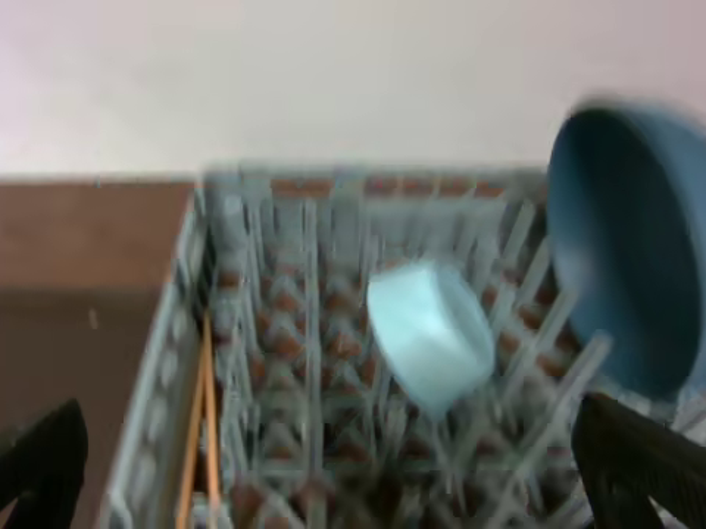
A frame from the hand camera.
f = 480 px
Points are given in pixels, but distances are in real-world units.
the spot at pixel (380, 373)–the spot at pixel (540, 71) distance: 424 mm.
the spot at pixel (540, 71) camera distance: 574 mm.
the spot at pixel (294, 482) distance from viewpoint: 344 mm.
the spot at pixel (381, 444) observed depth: 368 mm.
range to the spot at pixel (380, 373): 378 mm.
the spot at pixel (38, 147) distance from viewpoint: 572 mm.
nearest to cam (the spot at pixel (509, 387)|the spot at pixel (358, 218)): The spot at pixel (509, 387).
